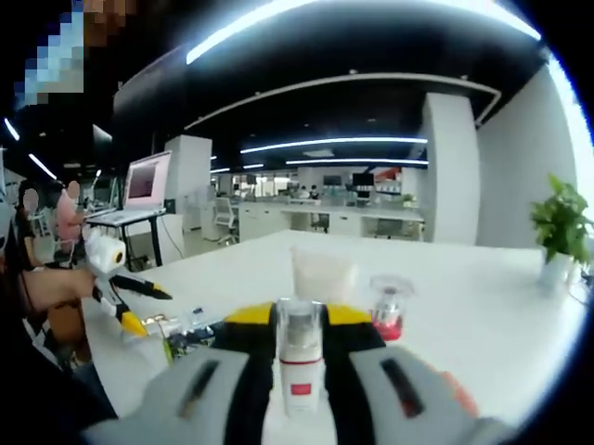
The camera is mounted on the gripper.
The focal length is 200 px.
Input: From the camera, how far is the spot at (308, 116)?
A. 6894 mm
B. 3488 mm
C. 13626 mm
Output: B
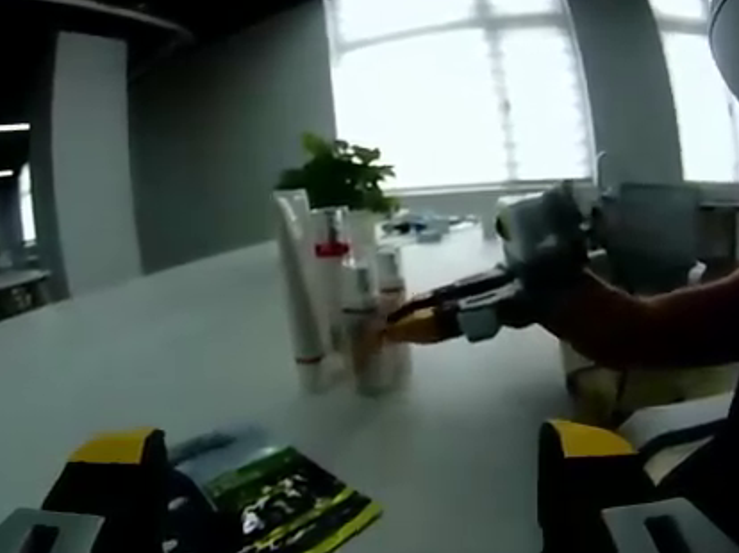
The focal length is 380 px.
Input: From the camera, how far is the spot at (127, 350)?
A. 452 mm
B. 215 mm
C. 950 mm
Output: A
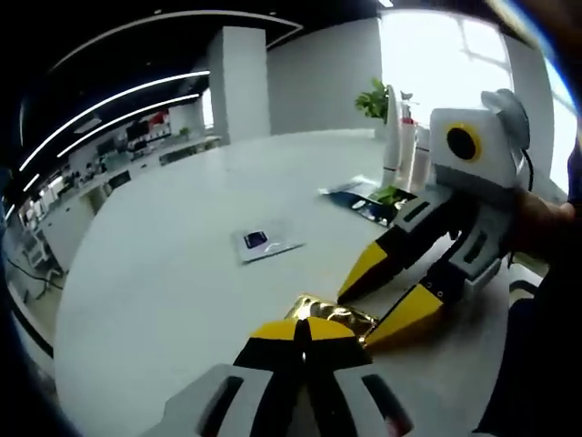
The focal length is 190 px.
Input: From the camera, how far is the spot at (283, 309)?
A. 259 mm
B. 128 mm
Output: B
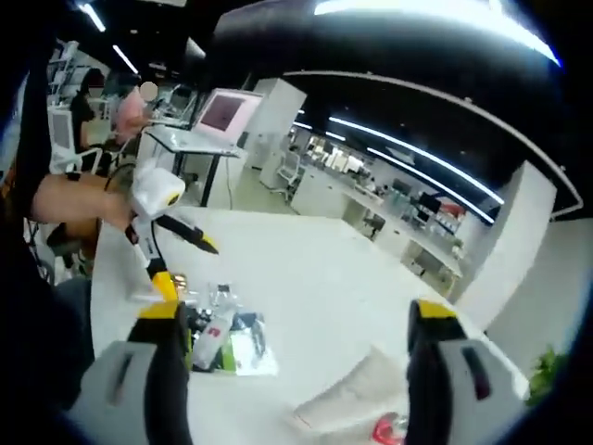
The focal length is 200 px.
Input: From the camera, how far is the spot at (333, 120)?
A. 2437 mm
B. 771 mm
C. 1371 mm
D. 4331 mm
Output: D
